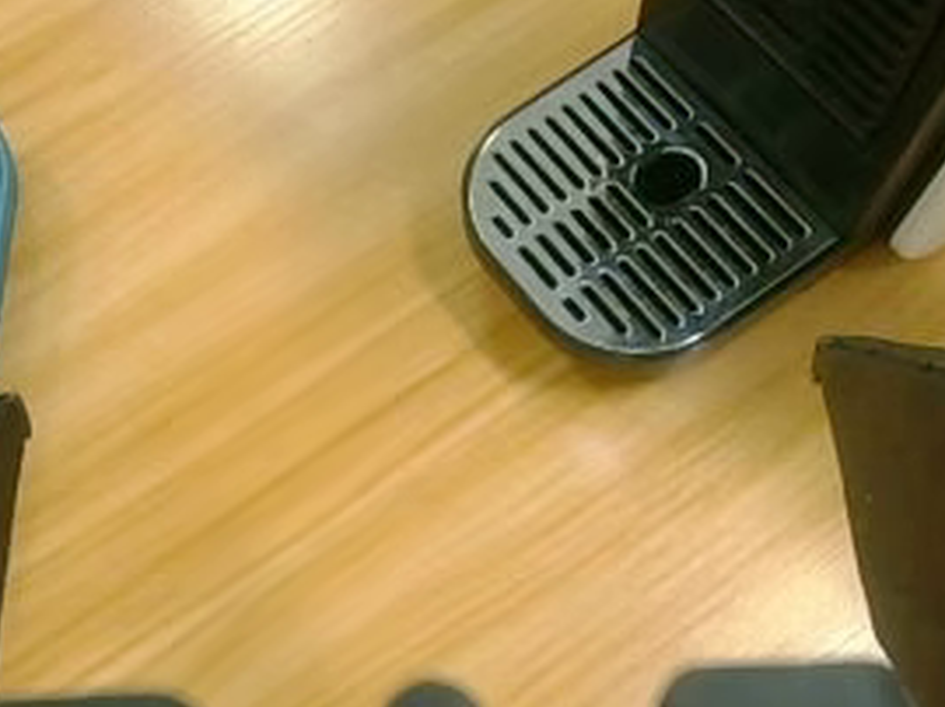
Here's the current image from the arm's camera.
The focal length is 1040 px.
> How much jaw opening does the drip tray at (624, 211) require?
3.2 in
